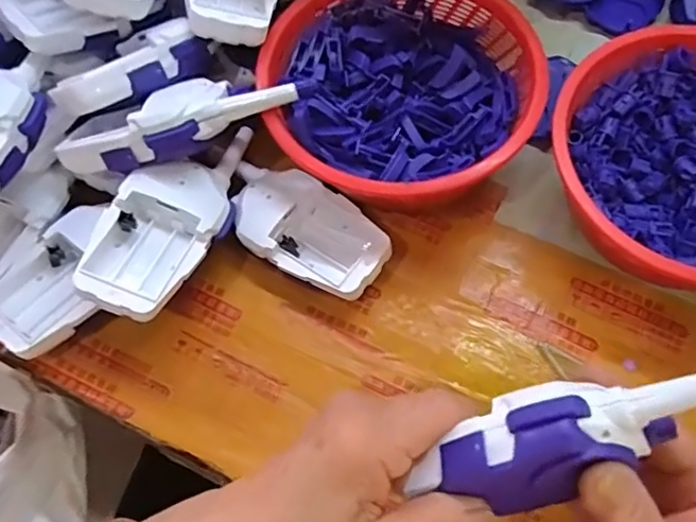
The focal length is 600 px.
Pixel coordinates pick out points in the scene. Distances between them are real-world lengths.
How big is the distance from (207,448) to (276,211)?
151 millimetres

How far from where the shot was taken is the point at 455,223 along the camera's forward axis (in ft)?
1.394

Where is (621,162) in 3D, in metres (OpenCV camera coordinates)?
(0.185, -0.066, 0.385)

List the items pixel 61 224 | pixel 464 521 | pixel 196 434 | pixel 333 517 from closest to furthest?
pixel 333 517
pixel 464 521
pixel 196 434
pixel 61 224

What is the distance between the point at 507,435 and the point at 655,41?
0.959ft

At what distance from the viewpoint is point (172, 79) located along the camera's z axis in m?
0.400

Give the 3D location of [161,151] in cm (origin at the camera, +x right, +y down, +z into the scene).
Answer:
(-11.3, -6.9, 38.4)

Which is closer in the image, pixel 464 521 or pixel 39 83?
pixel 464 521

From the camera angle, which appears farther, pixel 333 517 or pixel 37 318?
pixel 37 318

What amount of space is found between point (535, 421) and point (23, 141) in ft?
1.116

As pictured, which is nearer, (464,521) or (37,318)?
(464,521)

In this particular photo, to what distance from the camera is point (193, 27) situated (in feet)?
1.294

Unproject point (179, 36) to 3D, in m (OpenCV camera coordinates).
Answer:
(-0.107, -0.146, 0.397)

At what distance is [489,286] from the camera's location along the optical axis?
1.316 feet

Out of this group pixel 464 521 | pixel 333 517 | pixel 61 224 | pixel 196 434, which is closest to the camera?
pixel 333 517

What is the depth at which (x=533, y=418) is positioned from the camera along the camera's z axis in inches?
9.21

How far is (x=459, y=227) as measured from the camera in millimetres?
423

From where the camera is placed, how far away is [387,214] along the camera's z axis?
0.423m

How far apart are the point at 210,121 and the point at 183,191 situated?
0.157 ft

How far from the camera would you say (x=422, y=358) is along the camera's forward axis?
385mm

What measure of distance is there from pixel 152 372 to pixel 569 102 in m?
0.313

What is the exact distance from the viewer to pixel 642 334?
37.2 centimetres

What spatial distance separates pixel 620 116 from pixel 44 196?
1.276ft
